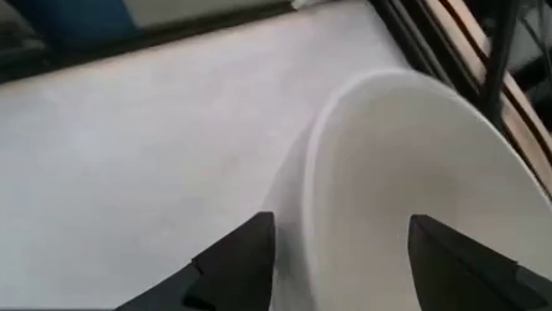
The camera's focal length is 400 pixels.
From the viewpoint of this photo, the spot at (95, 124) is 32.1 centimeters away.
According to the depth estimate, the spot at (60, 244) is 28.5 centimeters from the camera.
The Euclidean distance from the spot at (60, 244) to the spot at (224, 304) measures 26.5 centimeters.
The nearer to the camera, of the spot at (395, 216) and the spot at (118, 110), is the spot at (395, 216).
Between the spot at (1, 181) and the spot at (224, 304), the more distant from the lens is the spot at (1, 181).
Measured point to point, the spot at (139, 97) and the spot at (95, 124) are 4.1 centimeters apart.
